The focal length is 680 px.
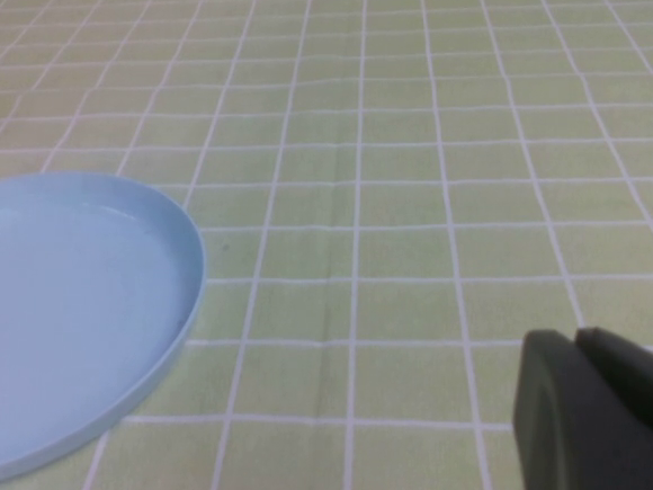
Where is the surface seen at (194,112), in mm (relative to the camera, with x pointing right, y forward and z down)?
(-91, 468, -91)

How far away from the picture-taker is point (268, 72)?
1.662 feet

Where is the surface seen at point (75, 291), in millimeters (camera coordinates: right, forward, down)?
(-123, 335, 23)

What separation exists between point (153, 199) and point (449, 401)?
18.8cm

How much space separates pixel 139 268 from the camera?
0.344 metres

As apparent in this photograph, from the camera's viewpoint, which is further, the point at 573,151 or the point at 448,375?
the point at 573,151

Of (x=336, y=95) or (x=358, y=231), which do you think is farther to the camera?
(x=336, y=95)

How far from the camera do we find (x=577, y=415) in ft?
0.284

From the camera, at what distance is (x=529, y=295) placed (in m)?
0.319

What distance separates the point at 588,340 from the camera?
0.111m

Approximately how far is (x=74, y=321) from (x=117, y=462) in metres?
0.084

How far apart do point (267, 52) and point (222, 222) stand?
0.211 metres

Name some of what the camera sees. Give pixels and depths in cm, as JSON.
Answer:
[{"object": "blue plate", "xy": [56, 311], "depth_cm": 32.5}]

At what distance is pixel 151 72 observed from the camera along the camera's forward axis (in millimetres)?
517

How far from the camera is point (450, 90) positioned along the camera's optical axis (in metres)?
0.471

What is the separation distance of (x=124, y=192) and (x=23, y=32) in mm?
300

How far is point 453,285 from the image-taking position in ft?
1.070

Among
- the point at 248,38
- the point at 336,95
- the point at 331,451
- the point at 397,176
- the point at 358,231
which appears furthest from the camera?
the point at 248,38
